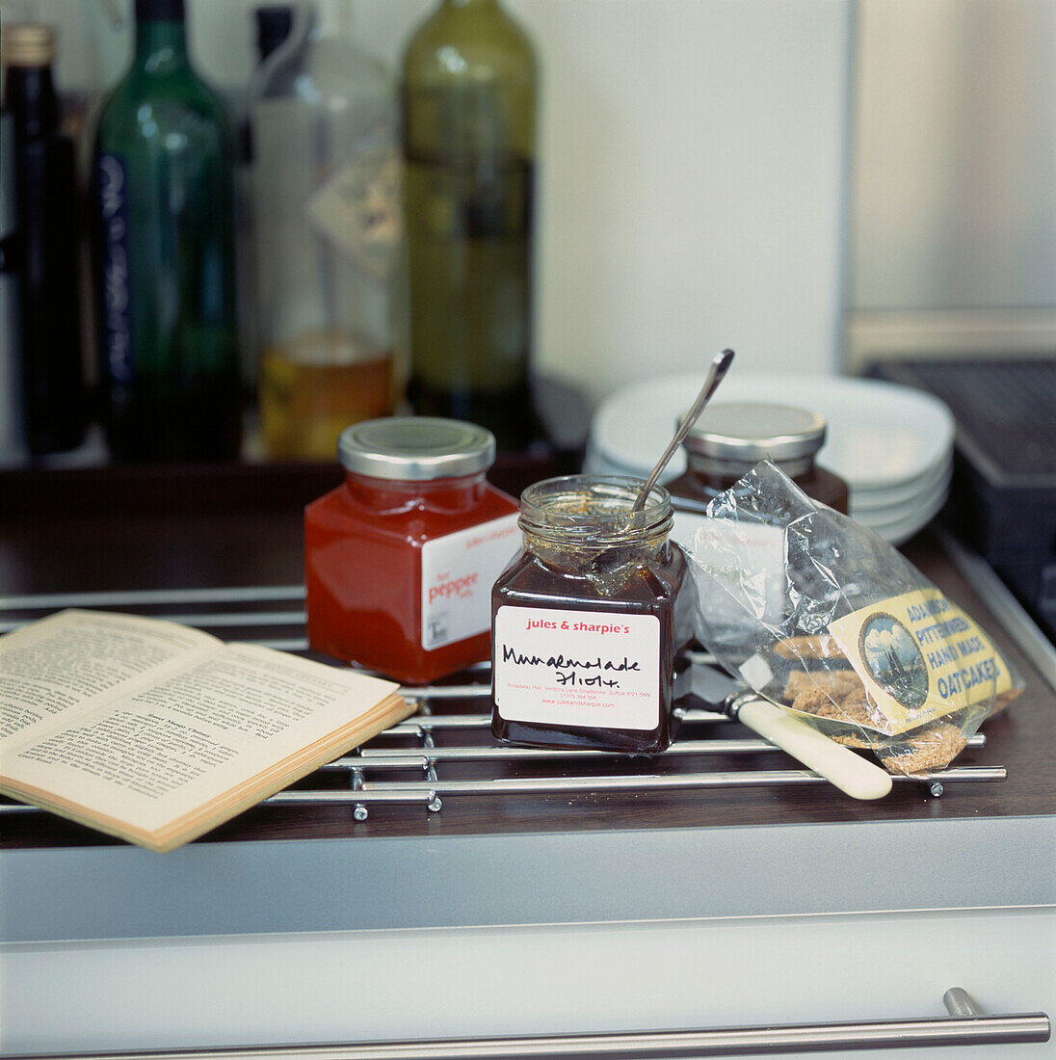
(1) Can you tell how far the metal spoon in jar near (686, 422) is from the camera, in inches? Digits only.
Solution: 30.5
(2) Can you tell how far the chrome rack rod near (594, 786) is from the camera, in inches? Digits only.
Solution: 29.4
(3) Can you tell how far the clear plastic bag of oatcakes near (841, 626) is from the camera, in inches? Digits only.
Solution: 30.4
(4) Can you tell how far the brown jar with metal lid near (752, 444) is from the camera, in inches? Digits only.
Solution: 32.4
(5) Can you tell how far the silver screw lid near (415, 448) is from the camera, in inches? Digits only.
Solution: 32.4
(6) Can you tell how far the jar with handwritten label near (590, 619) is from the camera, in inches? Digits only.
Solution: 29.3
